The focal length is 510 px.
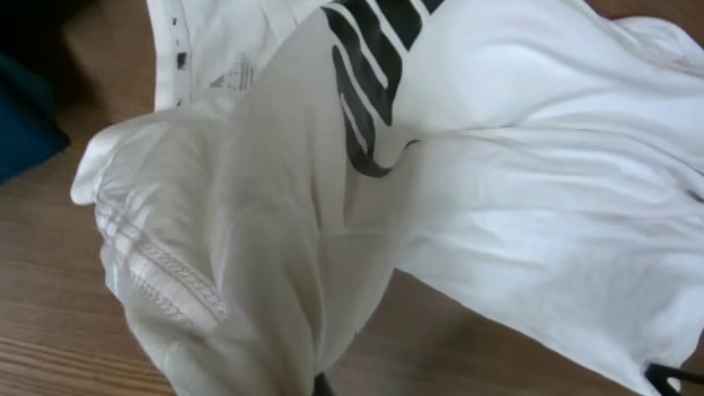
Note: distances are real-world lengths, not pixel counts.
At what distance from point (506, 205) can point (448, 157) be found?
67mm

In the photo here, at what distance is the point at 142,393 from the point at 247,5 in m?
0.27

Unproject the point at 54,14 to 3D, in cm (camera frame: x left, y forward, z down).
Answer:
(16.7, 27.0, -10.3)

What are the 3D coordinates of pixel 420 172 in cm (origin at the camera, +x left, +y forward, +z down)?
(-4.6, 36.2, -1.8)

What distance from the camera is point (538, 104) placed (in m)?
0.39

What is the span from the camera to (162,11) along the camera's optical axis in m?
0.29

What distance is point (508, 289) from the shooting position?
1.411ft

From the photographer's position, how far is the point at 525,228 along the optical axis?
41.6cm

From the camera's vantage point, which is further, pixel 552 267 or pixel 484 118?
pixel 552 267

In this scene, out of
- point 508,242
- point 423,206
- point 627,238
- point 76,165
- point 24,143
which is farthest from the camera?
point 627,238

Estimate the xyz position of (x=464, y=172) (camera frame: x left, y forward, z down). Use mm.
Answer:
(-79, 378, -18)

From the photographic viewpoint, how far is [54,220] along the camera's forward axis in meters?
0.29

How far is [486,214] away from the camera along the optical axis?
1.311 feet

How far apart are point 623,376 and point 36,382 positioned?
20.06 inches

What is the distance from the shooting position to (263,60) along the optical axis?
12.62 inches

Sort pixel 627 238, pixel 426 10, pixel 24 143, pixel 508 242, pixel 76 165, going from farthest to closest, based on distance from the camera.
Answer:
pixel 627 238 → pixel 508 242 → pixel 426 10 → pixel 76 165 → pixel 24 143

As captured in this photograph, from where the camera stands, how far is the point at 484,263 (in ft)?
1.36

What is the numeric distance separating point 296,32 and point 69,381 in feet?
0.89

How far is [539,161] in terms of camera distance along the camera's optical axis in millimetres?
399

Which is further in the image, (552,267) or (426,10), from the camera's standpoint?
(552,267)

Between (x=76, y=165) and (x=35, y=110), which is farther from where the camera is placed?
(x=76, y=165)

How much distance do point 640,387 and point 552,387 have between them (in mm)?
103

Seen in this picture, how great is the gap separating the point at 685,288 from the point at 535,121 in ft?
0.79
